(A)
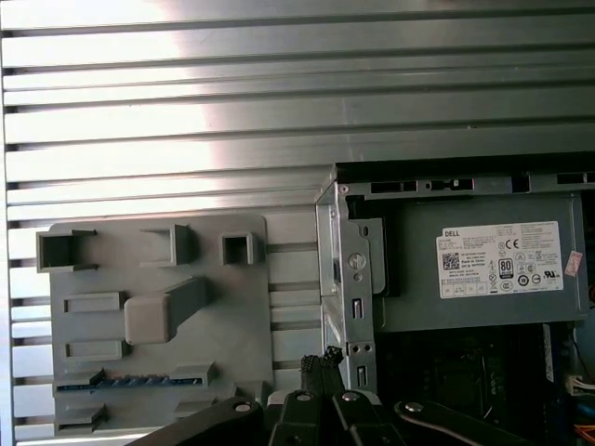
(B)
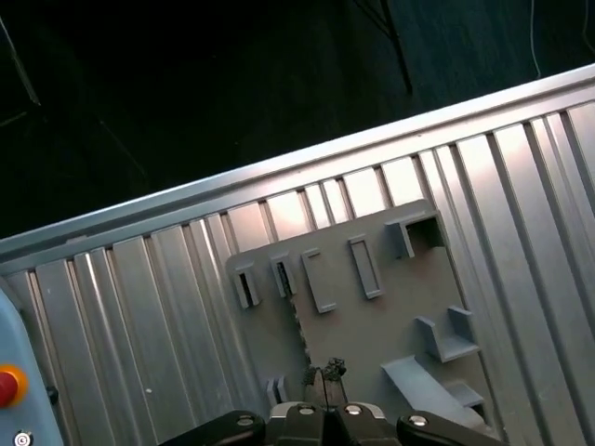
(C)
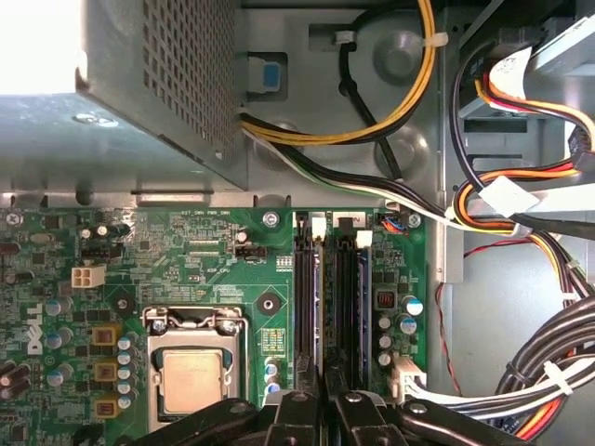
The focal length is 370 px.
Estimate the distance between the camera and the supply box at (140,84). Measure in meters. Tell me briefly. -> The camera is 0.063 m from the supply box at (140,84).
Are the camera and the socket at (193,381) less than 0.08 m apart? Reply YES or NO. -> NO
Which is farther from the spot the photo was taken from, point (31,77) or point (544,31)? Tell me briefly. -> That would be point (544,31).
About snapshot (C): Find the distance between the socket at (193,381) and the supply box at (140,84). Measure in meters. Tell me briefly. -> Around 0.159 m.
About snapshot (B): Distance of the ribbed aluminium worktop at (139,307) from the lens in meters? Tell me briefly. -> The ribbed aluminium worktop at (139,307) sits about 0.357 m away.
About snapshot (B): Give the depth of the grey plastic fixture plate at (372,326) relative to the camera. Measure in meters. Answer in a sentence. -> The grey plastic fixture plate at (372,326) sits about 0.351 m away.
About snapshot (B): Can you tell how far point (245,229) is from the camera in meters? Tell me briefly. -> 0.362 m or so.
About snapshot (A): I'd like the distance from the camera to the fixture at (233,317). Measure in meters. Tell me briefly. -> I'd estimate 0.370 m.
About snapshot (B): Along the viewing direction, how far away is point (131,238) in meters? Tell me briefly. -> Maybe 0.362 m.
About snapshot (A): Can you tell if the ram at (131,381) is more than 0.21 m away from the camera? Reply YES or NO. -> YES
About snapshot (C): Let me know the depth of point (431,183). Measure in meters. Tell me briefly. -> That's 0.197 m.
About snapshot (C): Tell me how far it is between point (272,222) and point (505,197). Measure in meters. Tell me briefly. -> Approximately 0.106 m.
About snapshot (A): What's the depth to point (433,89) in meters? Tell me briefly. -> 0.387 m, roughly.
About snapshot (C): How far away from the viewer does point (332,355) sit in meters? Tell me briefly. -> 0.177 m.
